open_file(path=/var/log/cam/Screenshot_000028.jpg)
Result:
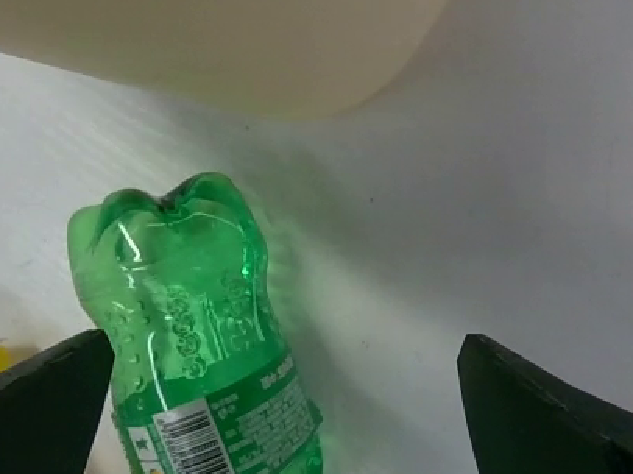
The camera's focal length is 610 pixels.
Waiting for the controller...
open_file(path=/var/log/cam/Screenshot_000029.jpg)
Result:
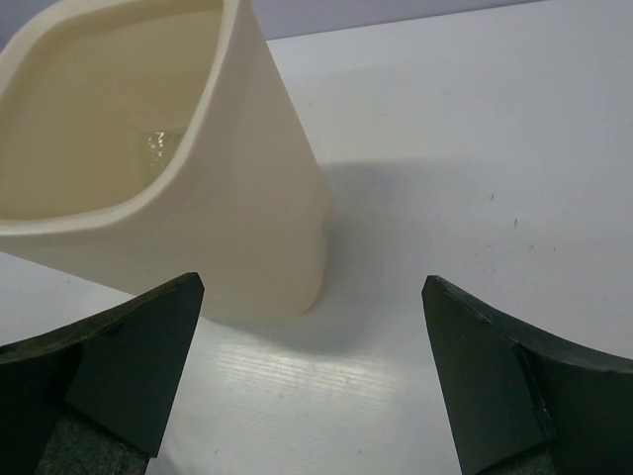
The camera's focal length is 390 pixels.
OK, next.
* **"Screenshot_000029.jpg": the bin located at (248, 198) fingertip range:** 4.9 inches
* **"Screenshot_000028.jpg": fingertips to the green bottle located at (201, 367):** 1.4 inches
